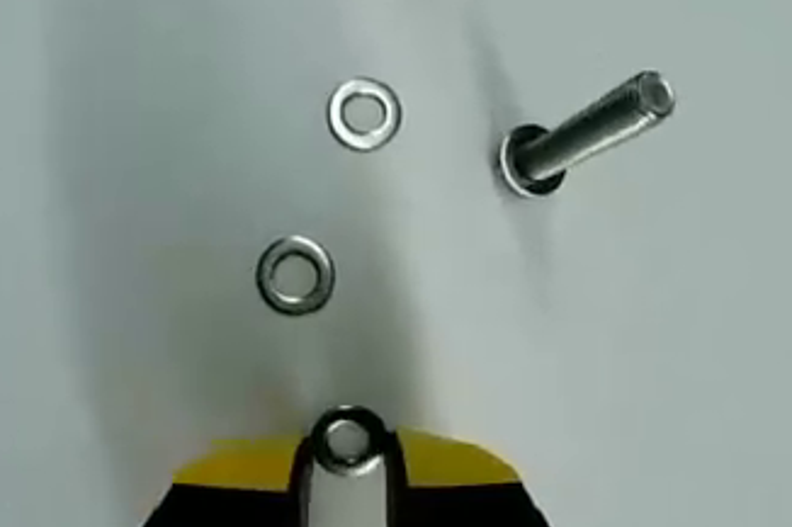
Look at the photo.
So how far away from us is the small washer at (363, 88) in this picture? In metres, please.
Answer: Close to 0.130 metres.
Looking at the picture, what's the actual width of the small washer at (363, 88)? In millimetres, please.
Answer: That'd be about 18 millimetres.
